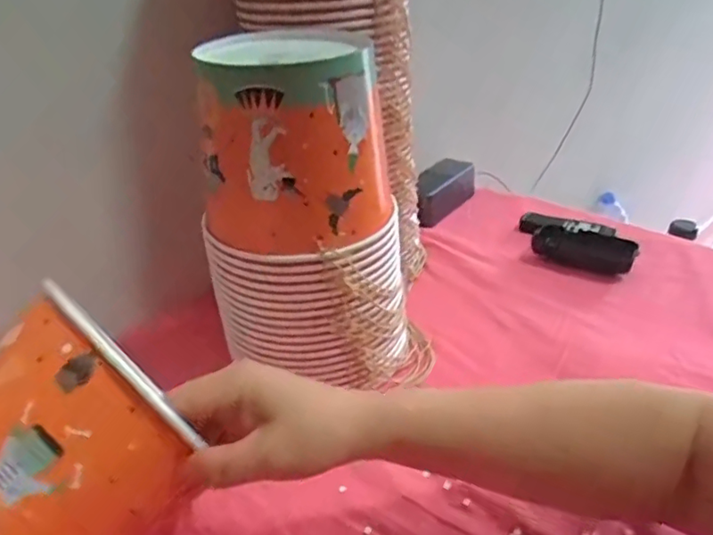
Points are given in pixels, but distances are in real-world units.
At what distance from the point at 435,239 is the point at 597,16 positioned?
428 millimetres

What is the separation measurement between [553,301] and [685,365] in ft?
0.457

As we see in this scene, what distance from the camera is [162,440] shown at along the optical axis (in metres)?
0.298

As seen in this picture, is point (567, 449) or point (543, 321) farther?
point (543, 321)

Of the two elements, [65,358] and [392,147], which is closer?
[65,358]

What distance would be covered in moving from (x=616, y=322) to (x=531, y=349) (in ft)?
0.294

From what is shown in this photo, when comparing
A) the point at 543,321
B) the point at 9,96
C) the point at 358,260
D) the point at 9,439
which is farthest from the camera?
the point at 9,96

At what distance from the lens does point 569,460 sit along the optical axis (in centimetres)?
34.4

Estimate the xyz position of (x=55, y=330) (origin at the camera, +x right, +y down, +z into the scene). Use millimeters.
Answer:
(-155, 32, 301)

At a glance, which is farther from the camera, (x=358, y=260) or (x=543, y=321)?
(x=543, y=321)

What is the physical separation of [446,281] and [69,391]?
454 millimetres

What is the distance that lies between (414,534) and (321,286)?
0.184 meters

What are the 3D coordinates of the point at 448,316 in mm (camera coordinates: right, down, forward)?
(96, 50, 607)

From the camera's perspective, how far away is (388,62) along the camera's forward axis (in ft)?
1.783

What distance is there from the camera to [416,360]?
1.759 ft

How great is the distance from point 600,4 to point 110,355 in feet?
2.635

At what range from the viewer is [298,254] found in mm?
425

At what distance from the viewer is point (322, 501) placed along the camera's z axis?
418 millimetres

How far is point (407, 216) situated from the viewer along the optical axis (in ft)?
2.095

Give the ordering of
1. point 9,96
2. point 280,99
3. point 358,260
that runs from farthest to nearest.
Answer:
point 9,96
point 358,260
point 280,99

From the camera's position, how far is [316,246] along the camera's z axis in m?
0.423

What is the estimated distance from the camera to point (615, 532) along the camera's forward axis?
0.379m

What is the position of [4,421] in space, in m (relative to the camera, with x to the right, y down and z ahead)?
(-0.171, 0.075, 0.284)
